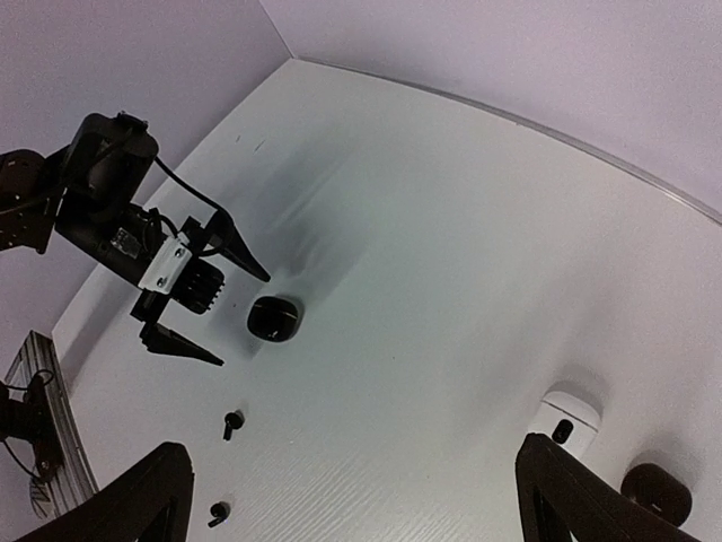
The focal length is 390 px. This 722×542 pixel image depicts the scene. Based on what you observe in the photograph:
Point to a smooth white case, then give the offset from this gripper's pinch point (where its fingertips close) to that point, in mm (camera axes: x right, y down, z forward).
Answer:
(570, 412), offset (164, 54, 154)

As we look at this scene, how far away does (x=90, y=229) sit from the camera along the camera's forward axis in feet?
0.911

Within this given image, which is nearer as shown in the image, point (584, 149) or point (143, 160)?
point (143, 160)

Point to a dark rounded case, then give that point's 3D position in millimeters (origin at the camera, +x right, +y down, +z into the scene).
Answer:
[656,488], at (221, 158, 192)

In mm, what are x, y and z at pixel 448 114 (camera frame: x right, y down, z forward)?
(119, -196, 447)

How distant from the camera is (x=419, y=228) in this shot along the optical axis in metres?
0.390

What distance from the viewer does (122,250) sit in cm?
29.2

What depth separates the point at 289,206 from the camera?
473 millimetres

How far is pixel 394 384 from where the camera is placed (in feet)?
1.077

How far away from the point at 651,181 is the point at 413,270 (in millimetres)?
281

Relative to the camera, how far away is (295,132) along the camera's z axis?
1.766 feet

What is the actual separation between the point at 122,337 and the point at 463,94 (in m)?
0.584

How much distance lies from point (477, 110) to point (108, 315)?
1.994 ft

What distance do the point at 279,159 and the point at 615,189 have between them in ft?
1.395

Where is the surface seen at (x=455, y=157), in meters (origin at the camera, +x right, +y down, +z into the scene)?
(0.115, -0.129, 0.415)

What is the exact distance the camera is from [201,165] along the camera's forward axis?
1.962 feet

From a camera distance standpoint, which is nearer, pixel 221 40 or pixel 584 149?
pixel 584 149

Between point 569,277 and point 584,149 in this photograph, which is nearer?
point 569,277

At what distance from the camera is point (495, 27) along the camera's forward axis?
13.05 inches
